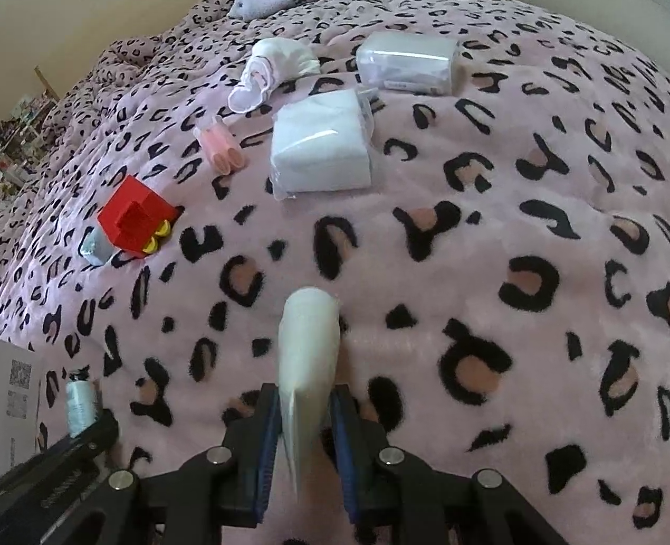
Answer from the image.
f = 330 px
The range from the camera to point (469, 451) is 4.6 inches.
Going straight from point (208, 438) to point (234, 142) covers 8.3 inches.
Point (234, 142) is more remote from the camera than point (490, 169) by 1.8 inches.
Looking through the camera, point (408, 488) is about 2.5 inches away.
In this image, the depth of point (208, 438) is roughly 6.0 inches.
The distance from the camera to point (461, 148) comes out to 7.9 inches.
From where the picture was taken, point (302, 257) is about 7.2 inches away.
